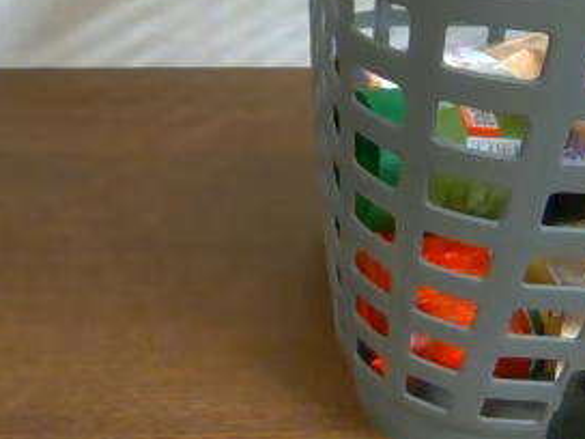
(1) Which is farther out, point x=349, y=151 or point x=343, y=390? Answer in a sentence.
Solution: Between point x=349, y=151 and point x=343, y=390, the more distant from the lens is point x=343, y=390.
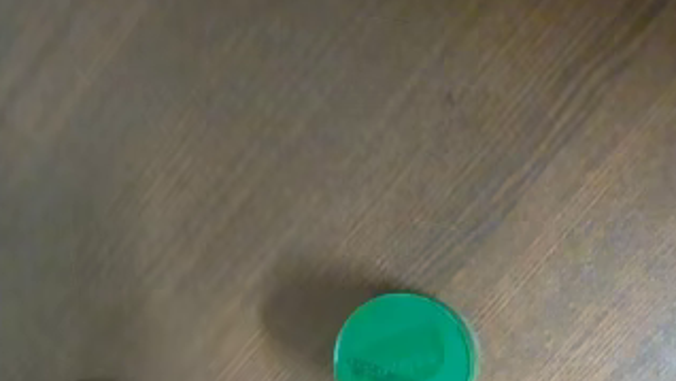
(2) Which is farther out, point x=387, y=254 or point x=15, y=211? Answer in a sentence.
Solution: Between point x=387, y=254 and point x=15, y=211, the more distant from the lens is point x=15, y=211.
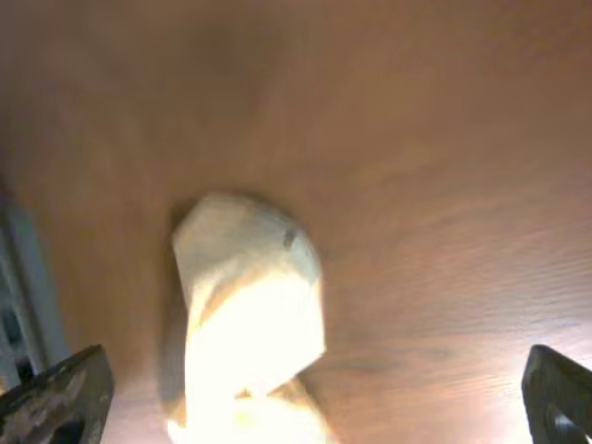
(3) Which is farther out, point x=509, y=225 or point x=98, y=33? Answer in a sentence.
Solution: Between point x=509, y=225 and point x=98, y=33, the more distant from the lens is point x=98, y=33.
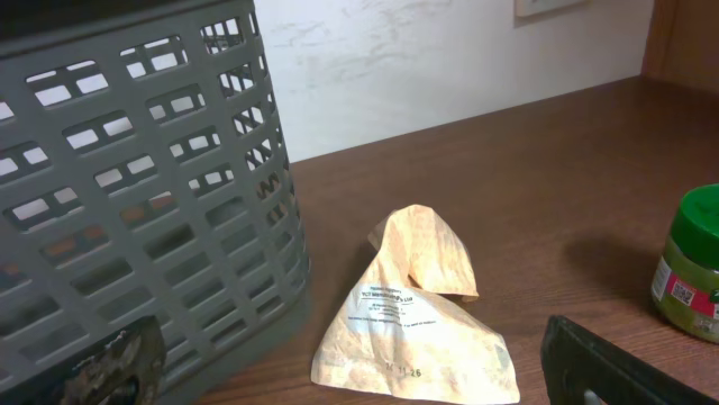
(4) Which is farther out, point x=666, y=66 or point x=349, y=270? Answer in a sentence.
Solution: Between point x=666, y=66 and point x=349, y=270, the more distant from the lens is point x=666, y=66.
